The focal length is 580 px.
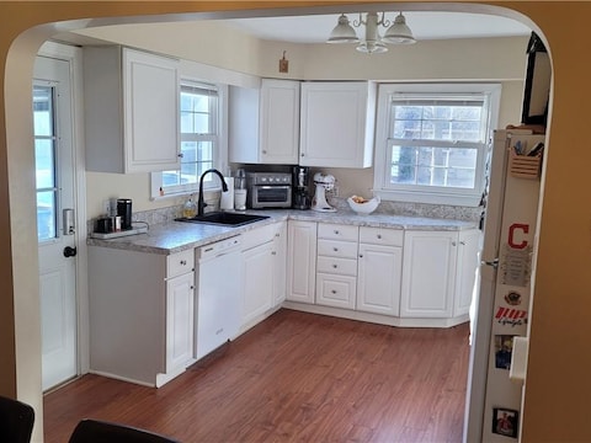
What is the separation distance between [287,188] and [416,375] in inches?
85.6

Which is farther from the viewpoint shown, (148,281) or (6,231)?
(148,281)

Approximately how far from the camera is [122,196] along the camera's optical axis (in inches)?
157

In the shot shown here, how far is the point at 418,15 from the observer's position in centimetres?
385

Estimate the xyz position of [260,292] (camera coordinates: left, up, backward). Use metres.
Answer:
(0.29, -0.58, -4.79)

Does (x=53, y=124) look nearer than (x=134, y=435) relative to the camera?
No

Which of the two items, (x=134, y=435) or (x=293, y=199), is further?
(x=293, y=199)

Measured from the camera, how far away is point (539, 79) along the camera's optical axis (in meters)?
2.51

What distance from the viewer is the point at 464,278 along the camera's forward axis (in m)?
4.85

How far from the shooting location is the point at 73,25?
7.69 feet

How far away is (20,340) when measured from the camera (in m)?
2.62

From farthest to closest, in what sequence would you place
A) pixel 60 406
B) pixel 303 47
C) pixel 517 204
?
pixel 303 47, pixel 60 406, pixel 517 204

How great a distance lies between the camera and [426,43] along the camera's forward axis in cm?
485

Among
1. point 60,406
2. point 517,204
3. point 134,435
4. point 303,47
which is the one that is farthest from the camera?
point 303,47

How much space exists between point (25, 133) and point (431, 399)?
2740 mm

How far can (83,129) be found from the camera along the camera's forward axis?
3.60 metres

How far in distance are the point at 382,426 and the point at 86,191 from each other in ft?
7.49

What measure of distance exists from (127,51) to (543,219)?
264 centimetres

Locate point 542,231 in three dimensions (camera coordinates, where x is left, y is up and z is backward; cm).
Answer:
(-77, -3, -181)

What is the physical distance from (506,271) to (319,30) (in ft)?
8.73

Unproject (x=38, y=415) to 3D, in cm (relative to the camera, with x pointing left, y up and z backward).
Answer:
(119, -90, -268)

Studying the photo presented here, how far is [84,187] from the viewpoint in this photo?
364 centimetres

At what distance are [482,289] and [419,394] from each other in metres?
1.30
